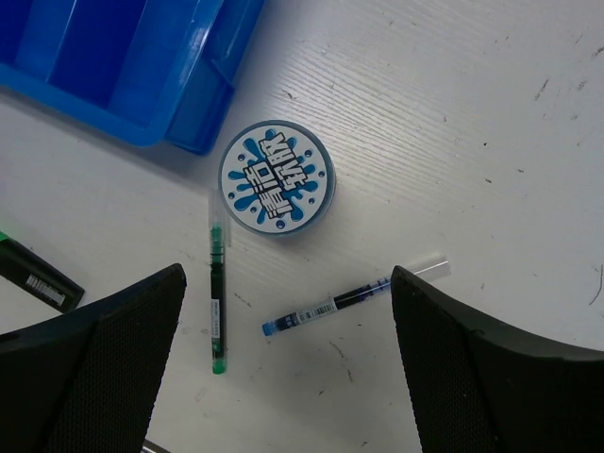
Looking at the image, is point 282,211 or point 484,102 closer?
point 282,211

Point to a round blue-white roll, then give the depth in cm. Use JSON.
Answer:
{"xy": [276, 176], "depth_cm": 20.0}

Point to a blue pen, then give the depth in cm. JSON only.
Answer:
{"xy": [340, 301], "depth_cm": 26.7}

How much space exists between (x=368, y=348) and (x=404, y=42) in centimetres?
21.8

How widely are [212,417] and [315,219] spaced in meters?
0.196

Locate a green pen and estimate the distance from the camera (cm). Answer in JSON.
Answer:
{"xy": [218, 302], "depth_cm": 27.5}

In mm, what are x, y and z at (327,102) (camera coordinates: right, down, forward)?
(17, -92, 261)

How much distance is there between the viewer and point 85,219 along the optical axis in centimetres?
28.9

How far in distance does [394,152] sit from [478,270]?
4.01 inches

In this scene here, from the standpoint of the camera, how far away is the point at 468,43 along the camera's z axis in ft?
0.811

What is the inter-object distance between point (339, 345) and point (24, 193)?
0.277m

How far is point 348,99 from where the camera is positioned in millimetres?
259

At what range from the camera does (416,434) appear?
27.5cm

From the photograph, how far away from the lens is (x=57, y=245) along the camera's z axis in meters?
0.294

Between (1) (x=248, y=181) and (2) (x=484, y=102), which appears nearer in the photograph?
(1) (x=248, y=181)

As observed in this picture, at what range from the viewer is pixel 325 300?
273 mm

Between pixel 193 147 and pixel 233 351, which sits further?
pixel 233 351

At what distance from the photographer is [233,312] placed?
0.926ft

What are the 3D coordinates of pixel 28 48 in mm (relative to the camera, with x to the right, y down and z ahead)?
(-207, -139, 276)

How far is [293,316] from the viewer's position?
27.2cm
